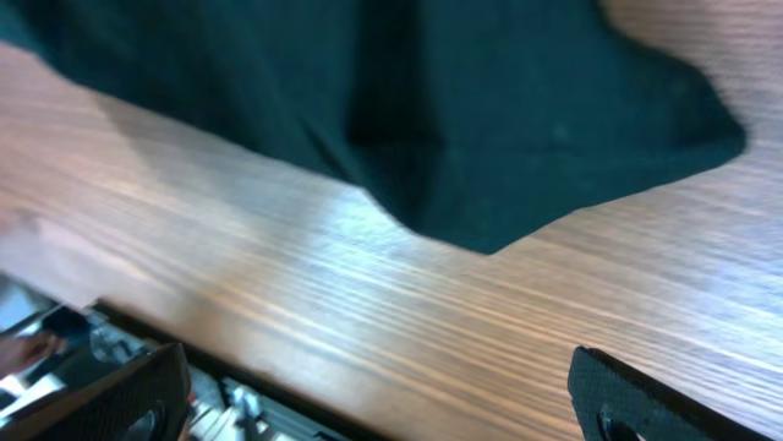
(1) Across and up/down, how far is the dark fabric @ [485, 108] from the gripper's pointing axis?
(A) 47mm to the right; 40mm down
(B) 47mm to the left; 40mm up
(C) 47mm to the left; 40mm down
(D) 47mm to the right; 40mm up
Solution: D
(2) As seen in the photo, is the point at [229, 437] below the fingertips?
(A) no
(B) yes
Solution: B
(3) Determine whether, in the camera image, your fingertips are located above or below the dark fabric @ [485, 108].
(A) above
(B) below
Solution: B
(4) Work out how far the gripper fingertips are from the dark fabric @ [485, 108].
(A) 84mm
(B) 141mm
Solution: B
